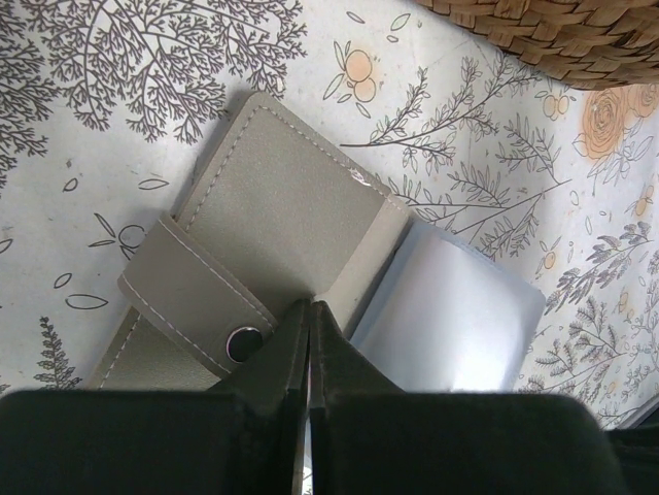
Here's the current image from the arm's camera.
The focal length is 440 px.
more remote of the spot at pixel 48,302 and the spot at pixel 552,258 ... the spot at pixel 552,258
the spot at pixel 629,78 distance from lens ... 0.171 meters
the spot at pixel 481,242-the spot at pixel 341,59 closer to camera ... the spot at pixel 341,59
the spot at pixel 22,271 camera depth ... 0.104 meters
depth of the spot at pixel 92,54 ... 0.102 meters
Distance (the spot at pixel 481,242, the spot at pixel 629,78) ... 0.082 meters
